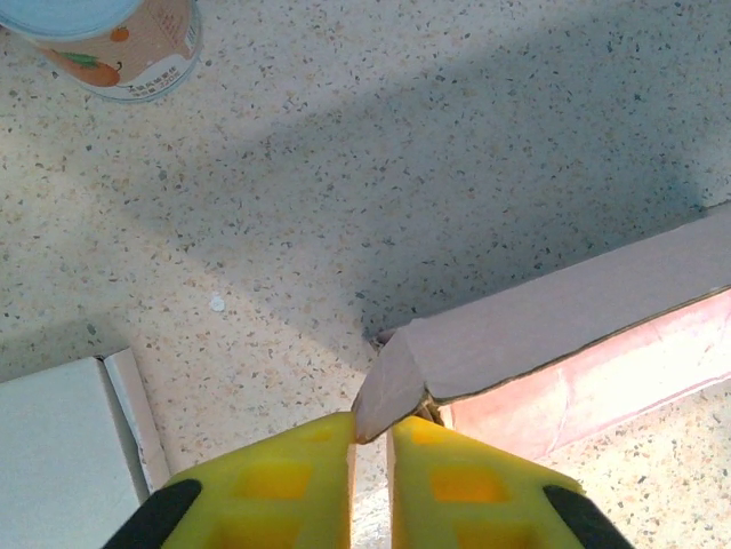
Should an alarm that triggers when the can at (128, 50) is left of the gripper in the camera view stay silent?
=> No
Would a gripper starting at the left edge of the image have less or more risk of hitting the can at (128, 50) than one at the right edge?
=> More
